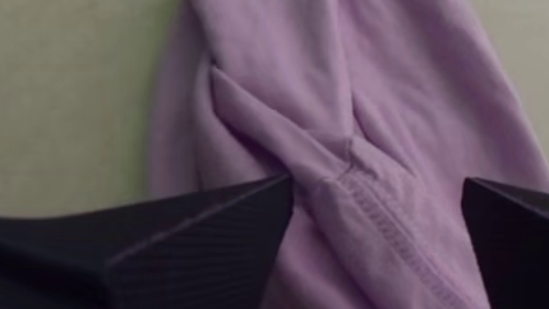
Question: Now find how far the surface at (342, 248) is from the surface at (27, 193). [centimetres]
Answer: approx. 14.2 cm

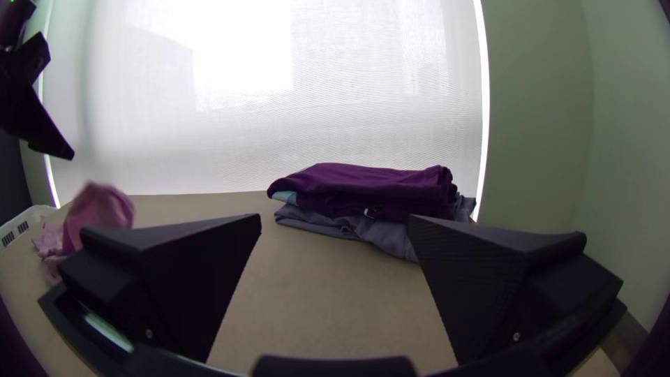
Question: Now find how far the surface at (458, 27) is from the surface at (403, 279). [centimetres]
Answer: approx. 66.8 cm

